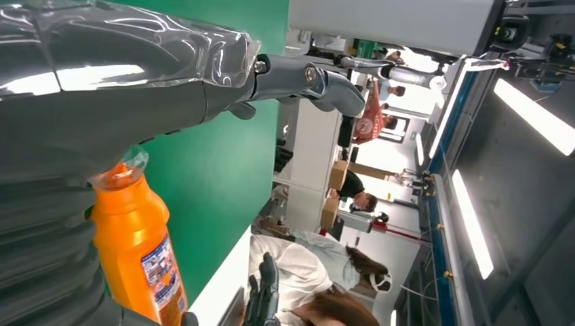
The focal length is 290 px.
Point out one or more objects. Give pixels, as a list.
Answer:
- bottle (139, 250)

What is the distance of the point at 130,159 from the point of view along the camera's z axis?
303 millimetres
